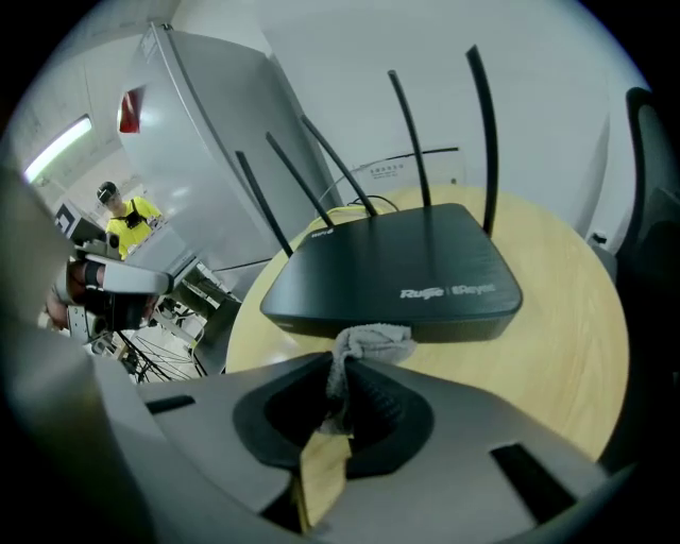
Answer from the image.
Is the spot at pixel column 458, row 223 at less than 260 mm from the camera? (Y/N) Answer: Y.
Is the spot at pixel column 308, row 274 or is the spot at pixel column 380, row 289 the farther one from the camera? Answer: The spot at pixel column 308, row 274.
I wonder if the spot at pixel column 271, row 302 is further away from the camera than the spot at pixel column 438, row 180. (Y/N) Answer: N.
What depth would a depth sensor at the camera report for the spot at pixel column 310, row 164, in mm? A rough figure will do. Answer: 665 mm.
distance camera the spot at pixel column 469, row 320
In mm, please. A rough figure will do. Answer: 87 mm.
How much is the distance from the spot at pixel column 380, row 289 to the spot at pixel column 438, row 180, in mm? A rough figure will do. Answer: 417 mm.
